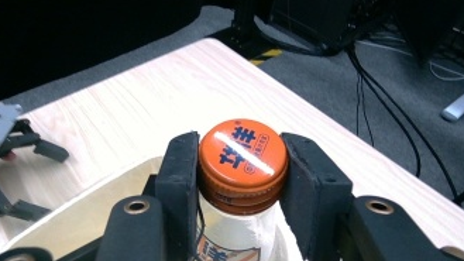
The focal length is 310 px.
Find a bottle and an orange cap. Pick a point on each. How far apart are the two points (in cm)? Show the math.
Bottle: pixel (232, 170), depth ≈ 8.4 cm
Orange cap: pixel (243, 153), depth ≈ 8.8 cm
Offset in the image plane ≈ 0.6 cm
Depth offset = 8.8 - 8.4 = 0.4 cm
Distance = sqrt(offset in the image plane^2 + depth offset^2) = sqrt(0.6^2 + 0.4^2) = 0.7 cm
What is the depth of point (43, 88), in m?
1.188
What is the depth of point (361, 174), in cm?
43.5
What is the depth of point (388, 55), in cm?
170.7
